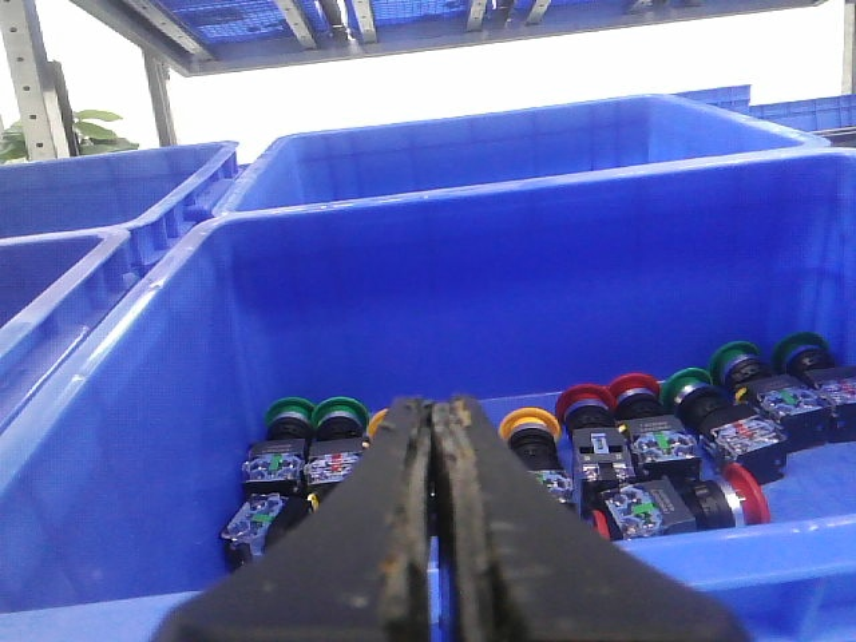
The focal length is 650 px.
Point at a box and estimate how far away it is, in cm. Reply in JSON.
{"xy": [619, 133], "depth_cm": 73.4}
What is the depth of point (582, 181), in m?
0.419
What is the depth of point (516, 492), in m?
0.081
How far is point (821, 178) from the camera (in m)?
0.422
